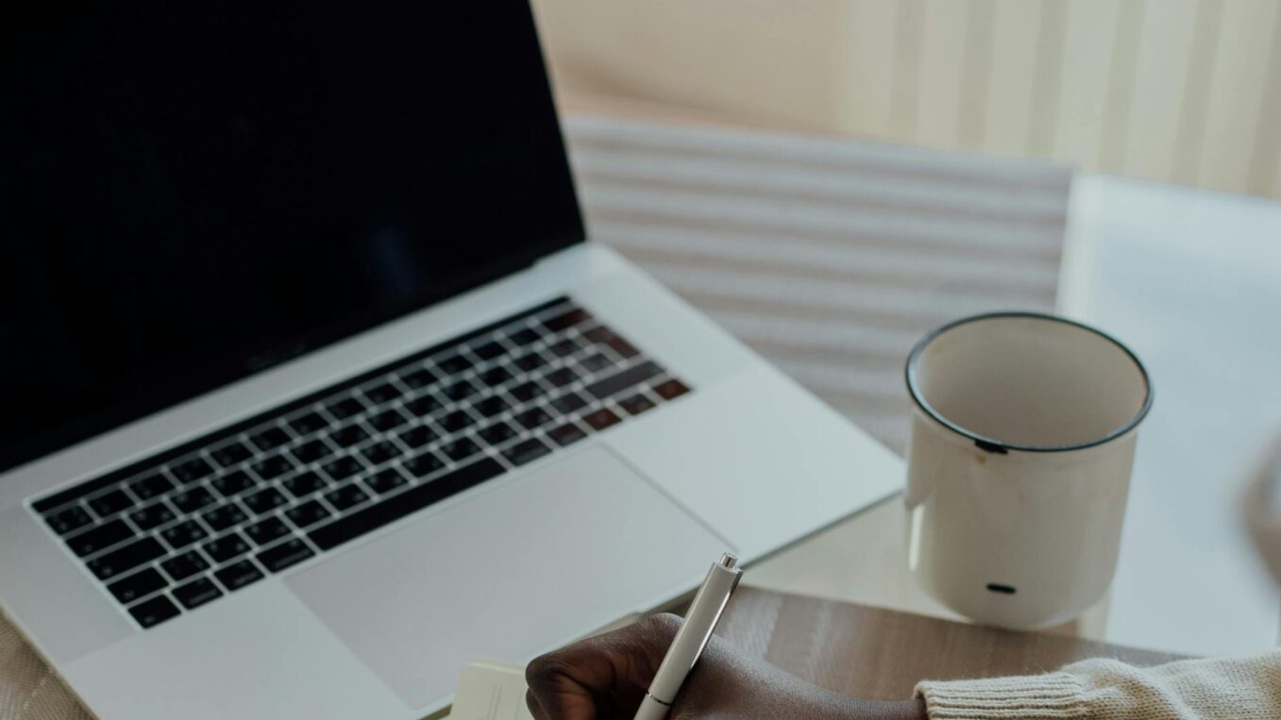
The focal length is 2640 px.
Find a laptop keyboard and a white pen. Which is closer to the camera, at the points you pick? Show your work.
Laptop keyboard: pixel (353, 457), depth ≈ 103.5 cm
White pen: pixel (669, 679), depth ≈ 88.6 cm
Depths: 88.6 < 103.5
Closer: white pen
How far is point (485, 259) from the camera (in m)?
1.12
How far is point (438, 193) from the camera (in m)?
1.09
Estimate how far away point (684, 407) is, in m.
1.07
